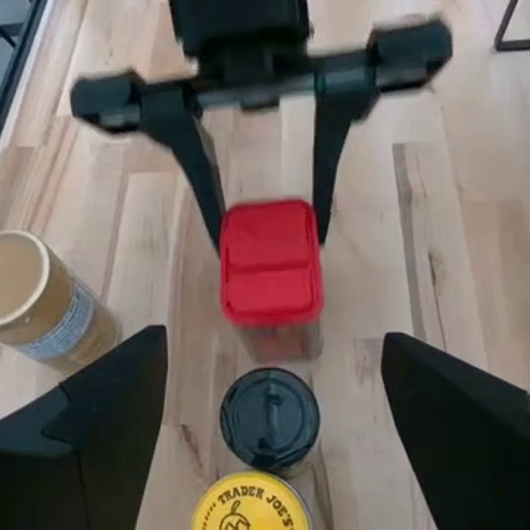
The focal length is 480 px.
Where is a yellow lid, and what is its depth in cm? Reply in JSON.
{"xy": [249, 502], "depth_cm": 19.3}
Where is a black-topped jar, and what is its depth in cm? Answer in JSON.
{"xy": [268, 405], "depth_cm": 21.2}
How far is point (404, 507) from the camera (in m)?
0.278
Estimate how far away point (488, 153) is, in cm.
37.5
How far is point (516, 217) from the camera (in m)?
0.348
